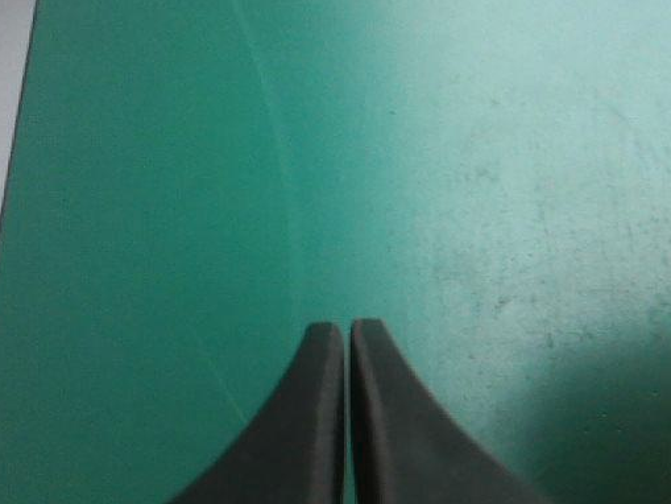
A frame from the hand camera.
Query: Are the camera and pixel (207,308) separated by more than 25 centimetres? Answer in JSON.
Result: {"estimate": true}
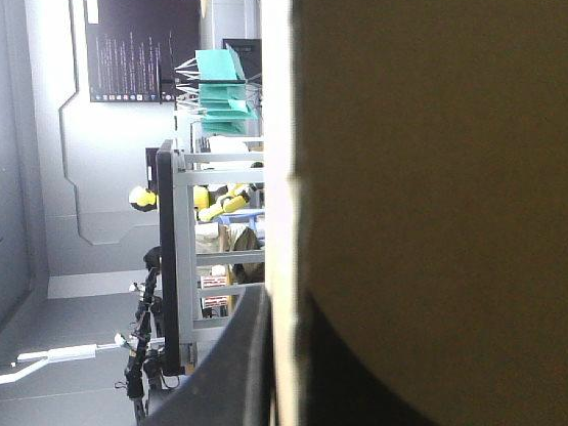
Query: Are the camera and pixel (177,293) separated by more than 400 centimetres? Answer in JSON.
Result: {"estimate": false}
